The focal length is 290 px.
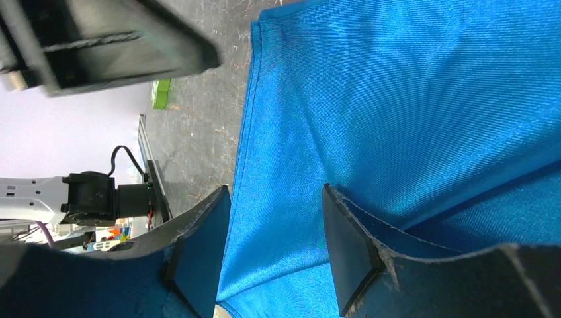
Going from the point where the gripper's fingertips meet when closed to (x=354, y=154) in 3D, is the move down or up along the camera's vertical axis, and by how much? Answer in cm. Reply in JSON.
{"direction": "up", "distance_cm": 2.0}

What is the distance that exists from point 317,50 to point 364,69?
38mm

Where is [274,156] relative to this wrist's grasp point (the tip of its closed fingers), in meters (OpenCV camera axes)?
(-0.001, -0.019, 0.043)

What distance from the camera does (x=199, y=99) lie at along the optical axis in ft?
1.128

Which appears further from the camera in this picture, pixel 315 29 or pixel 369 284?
pixel 315 29

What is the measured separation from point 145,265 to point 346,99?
4.62 inches

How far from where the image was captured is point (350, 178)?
0.469 ft

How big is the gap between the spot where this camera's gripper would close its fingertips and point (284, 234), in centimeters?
4.8

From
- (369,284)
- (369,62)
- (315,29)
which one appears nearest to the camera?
(369,284)

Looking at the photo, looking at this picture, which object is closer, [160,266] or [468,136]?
[160,266]

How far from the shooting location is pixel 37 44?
0.140 m

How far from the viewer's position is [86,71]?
0.158 metres

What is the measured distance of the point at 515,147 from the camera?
8.5cm

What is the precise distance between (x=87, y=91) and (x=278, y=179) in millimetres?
121

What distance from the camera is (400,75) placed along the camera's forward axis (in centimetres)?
12.0

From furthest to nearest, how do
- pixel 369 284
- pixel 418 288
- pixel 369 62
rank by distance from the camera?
1. pixel 369 62
2. pixel 369 284
3. pixel 418 288

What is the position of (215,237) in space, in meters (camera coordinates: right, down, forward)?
(-0.025, 0.031, 0.113)

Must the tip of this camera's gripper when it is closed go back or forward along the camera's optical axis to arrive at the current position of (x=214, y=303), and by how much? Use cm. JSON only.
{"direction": "back", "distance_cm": 3.5}

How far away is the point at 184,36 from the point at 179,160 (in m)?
0.298

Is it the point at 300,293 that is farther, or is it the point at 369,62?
the point at 300,293

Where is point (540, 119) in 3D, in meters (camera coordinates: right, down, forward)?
(0.074, -0.012, 0.081)

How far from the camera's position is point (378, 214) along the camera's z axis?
0.421 ft

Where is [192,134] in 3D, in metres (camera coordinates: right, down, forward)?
(-0.112, -0.033, 0.367)

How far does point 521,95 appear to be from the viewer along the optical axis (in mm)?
86

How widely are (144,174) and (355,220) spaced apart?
0.583 meters

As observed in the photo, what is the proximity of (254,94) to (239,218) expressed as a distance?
3.76 inches

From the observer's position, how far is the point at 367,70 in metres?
0.133
